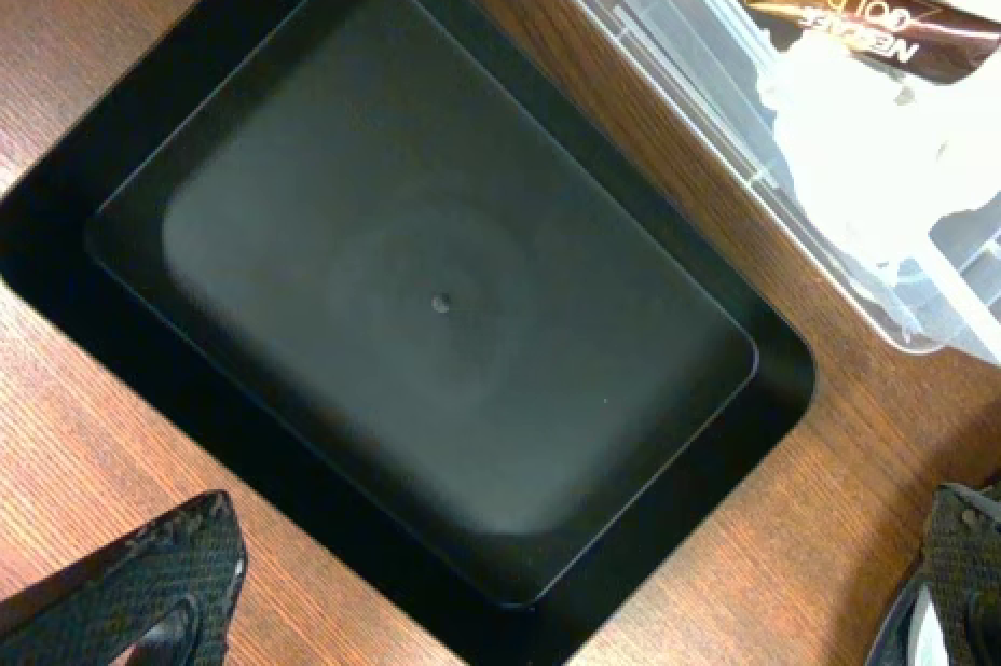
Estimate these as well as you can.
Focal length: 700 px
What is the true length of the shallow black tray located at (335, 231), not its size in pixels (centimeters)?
27.6

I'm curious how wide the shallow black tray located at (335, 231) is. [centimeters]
19.4

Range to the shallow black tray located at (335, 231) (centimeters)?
29.1

